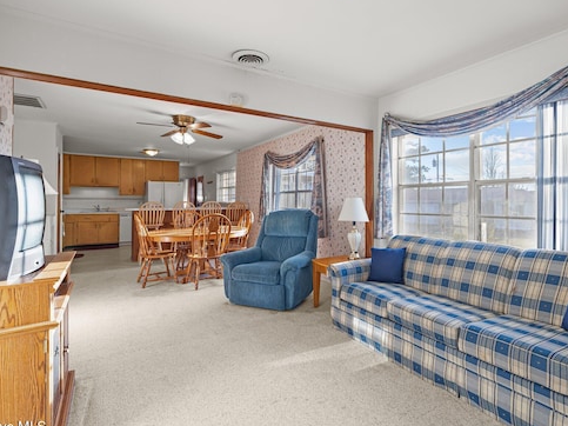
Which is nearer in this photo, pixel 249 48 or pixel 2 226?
pixel 2 226

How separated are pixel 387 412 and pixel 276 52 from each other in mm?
2734

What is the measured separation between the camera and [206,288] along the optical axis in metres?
4.75

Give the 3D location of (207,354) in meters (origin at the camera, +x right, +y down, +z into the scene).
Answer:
(-0.58, 1.09, 2.75)

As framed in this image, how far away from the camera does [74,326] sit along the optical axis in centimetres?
344

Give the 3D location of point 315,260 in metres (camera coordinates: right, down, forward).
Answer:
(0.36, 0.51, 3.68)

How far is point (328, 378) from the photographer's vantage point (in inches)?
91.3

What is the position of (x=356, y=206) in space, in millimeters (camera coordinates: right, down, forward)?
(811, -75, 3680)

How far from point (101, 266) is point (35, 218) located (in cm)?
531

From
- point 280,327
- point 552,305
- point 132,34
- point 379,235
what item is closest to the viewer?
point 552,305

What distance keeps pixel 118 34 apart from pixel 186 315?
8.62ft

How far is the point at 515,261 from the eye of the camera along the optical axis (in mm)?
2371

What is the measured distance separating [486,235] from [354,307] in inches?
54.6

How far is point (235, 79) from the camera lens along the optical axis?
317cm

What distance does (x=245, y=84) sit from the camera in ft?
10.6

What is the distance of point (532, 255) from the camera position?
7.57 feet

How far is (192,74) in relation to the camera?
2.97 meters

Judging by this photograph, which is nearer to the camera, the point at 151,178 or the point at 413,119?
the point at 413,119

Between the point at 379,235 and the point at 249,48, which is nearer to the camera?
the point at 249,48

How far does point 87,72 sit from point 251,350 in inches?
95.7

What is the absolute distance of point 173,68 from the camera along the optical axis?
2.89 metres

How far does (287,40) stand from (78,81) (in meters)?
1.57

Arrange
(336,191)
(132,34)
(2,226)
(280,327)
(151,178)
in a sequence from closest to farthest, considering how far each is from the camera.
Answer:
(2,226)
(132,34)
(280,327)
(336,191)
(151,178)
